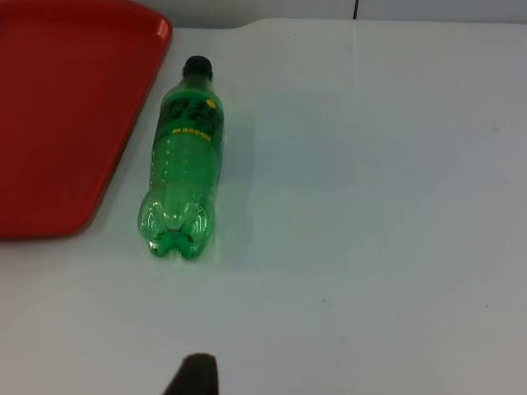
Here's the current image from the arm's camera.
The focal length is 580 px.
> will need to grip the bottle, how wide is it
~59 mm.
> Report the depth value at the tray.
~656 mm.
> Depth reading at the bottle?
~462 mm.
